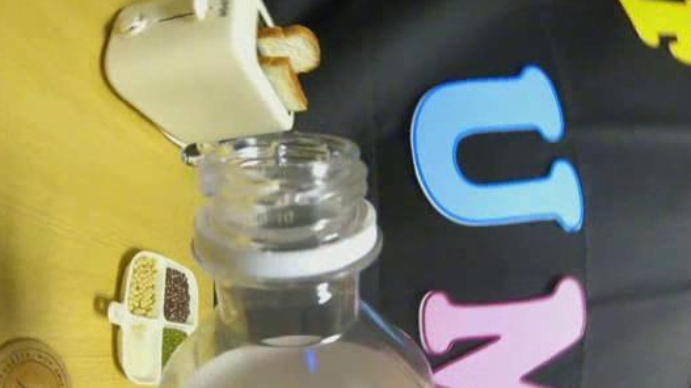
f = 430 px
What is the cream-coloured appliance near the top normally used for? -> Toasting bread
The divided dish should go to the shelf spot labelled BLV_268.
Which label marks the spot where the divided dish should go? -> The divided dish should go to the spot labelled BLV_268.
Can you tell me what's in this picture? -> An open clear bottle is in front of the camera, with a toy-like toaster holding bread, a small divided dish and colourful letters on a black background behind it.
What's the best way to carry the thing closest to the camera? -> Keep it upright to avoid spills
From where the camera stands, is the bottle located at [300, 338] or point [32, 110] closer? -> bottle located at [300, 338]
